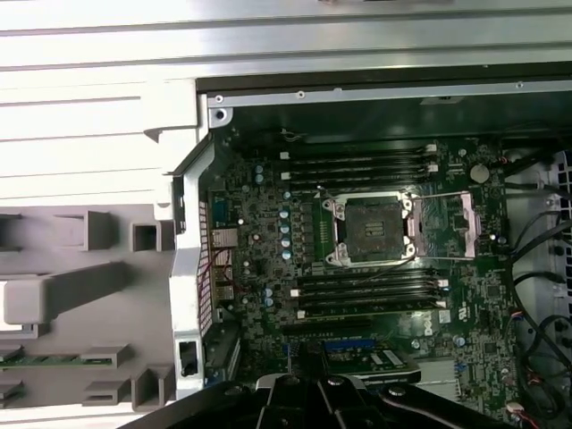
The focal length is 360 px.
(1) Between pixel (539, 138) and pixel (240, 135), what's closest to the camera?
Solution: Pixel (240, 135).
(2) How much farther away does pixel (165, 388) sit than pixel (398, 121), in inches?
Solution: ~2.2 in.
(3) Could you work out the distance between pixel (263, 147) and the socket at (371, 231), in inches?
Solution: ~5.5 in.
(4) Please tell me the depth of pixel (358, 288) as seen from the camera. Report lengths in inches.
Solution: ~14.2 in.
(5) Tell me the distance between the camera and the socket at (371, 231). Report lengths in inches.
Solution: ~14.3 in.
